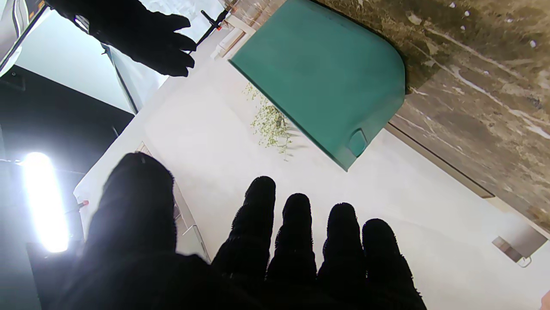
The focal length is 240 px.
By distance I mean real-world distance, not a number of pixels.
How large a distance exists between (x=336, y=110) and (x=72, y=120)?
135.22 inches

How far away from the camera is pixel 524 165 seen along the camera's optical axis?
10.70 inches

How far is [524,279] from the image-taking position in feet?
1.354

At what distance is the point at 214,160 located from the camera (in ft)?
2.701

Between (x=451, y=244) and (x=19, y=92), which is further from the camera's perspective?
(x=19, y=92)

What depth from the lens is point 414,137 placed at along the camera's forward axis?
1.605 feet

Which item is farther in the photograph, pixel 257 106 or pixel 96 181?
pixel 96 181

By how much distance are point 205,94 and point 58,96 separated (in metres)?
2.814

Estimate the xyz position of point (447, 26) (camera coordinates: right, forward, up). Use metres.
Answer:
(0.144, 0.198, 0.113)

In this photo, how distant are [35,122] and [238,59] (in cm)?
319.6

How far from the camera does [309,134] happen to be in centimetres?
27.0

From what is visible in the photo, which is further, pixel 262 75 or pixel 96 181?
pixel 96 181

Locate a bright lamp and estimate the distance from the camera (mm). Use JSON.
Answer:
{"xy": [41, 199], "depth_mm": 1994}

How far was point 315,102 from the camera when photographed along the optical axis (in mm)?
276

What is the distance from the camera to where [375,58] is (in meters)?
0.269

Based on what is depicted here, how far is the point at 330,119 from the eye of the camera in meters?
0.270

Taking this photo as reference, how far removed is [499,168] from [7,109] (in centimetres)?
358.0

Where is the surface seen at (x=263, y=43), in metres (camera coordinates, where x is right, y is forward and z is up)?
(-0.021, 0.339, 0.166)
